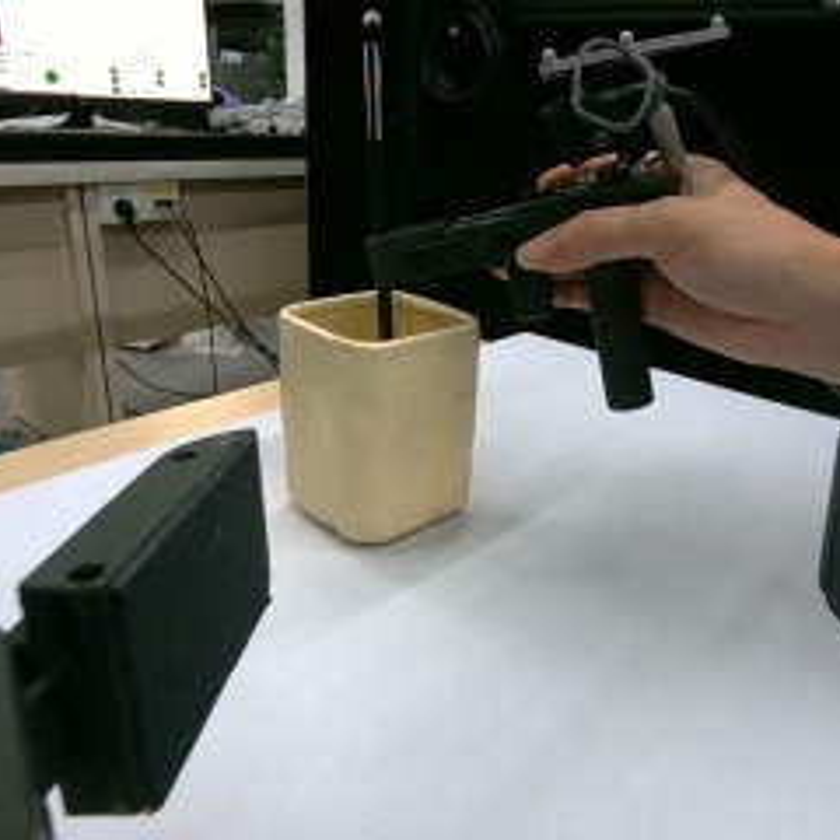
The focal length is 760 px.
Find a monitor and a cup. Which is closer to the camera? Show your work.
Monitor: pixel (75, 50), depth ≈ 168.0 cm
Cup: pixel (376, 393), depth ≈ 34.3 cm
Compare the depths: 34.3 < 168.0
Closer to the camera: cup
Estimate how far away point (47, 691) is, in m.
0.062
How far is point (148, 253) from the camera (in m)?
1.607
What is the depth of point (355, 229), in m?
1.522
